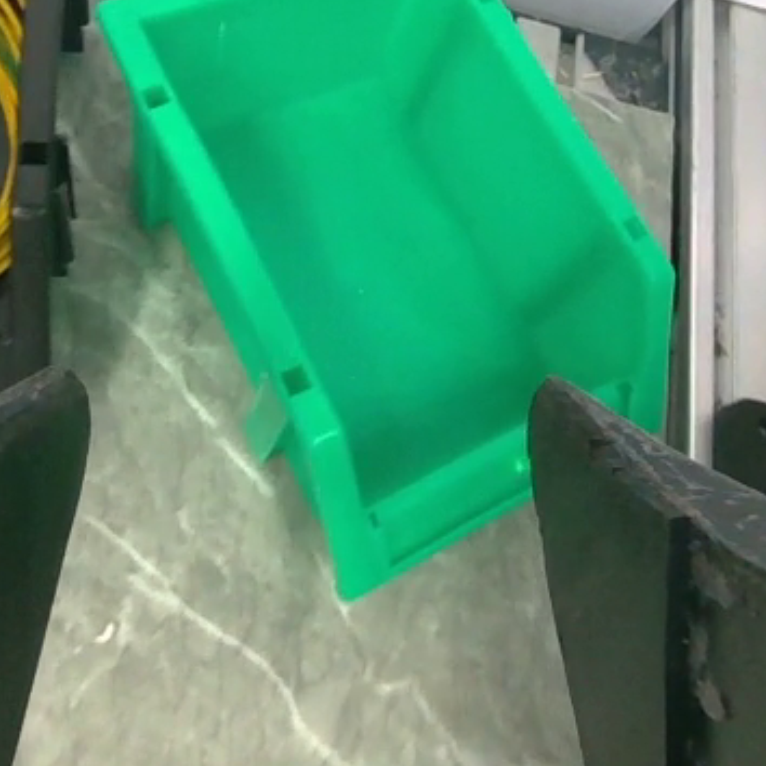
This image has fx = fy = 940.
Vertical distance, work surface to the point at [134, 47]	7.8 centimetres
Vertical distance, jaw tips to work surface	16.1 centimetres
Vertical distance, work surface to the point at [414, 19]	5.0 centimetres
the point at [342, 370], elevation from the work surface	0.0 centimetres
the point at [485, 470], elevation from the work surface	4.3 centimetres
